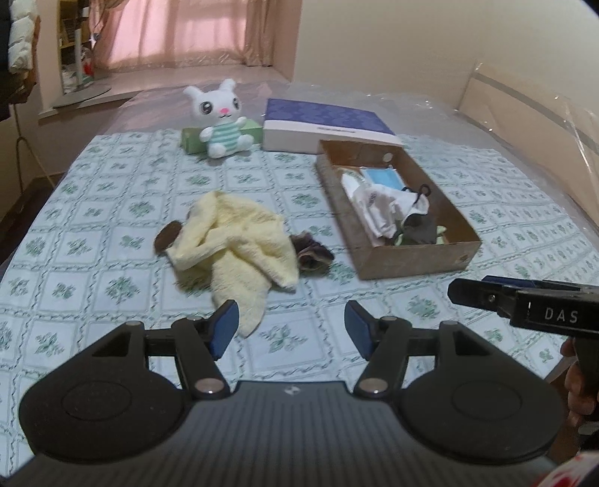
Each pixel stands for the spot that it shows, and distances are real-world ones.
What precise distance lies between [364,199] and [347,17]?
1.236 metres

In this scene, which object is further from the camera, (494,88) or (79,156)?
(494,88)

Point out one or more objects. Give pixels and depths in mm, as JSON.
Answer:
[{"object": "open brown cardboard box", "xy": [416, 262], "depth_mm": 378}, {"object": "light blue face mask", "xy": [386, 176], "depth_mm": 604}, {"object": "small dark brownish-purple bunched-up cloth", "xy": [313, 249], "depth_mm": 361}, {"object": "dark grey cloth", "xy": [421, 230], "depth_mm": 435}, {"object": "crumpled pale yellow fluffy towel", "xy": [232, 244], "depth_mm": 326}, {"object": "flat purple-and-white patterned box", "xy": [326, 126], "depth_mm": 658}]

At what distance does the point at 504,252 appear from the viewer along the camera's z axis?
465 millimetres

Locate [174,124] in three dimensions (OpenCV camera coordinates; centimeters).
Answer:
(-34.4, -33.3, 72.1)

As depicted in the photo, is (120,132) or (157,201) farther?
(120,132)

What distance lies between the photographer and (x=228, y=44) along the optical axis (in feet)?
5.429

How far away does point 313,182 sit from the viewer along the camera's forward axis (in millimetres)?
558

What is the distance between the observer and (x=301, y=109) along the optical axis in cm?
74.1

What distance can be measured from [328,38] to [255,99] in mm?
640

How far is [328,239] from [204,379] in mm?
385

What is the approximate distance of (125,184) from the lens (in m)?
0.480

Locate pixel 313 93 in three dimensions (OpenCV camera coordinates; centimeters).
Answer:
(9.1, -63.2, 110.9)

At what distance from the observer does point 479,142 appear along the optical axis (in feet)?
3.374

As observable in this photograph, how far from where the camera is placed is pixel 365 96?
1237 mm

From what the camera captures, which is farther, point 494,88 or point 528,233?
point 494,88

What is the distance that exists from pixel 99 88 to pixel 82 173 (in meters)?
1.215

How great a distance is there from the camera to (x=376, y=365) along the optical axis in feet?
0.225
